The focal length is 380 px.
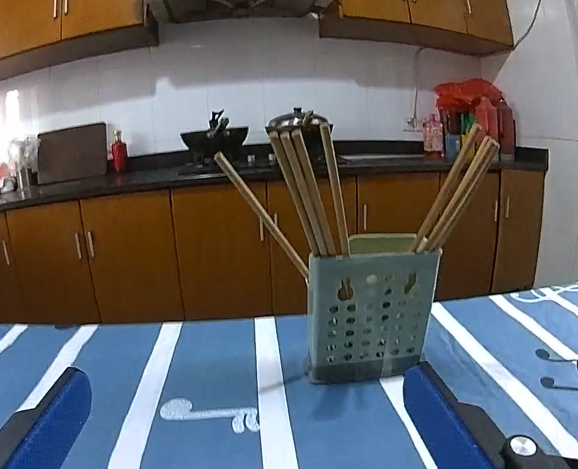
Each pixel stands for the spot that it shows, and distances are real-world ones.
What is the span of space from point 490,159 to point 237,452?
1.134 feet

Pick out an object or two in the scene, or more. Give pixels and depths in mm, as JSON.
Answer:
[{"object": "wok", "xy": [215, 138], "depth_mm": 1546}, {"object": "pale green perforated utensil holder", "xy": [373, 317], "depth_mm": 364}]

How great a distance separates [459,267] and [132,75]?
1.947 metres

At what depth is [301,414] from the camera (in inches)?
13.02

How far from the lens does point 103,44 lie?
1.547 m

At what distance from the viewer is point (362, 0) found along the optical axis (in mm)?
1564

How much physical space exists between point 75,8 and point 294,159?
68.02 inches

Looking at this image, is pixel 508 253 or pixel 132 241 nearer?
pixel 132 241

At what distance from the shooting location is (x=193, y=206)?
56.53 inches

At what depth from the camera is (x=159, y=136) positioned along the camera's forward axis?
6.135 feet

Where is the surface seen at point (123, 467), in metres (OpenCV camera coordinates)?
(-0.135, 0.195, 0.249)

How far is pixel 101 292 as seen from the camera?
1.433m

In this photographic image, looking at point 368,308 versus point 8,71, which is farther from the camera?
point 8,71

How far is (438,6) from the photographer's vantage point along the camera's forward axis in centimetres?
162.9

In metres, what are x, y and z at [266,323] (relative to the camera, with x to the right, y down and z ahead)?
(-0.030, 0.123, 0.516)

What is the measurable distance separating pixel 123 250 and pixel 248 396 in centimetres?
123.1

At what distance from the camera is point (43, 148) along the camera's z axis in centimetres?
168.9

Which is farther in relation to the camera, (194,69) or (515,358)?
(194,69)
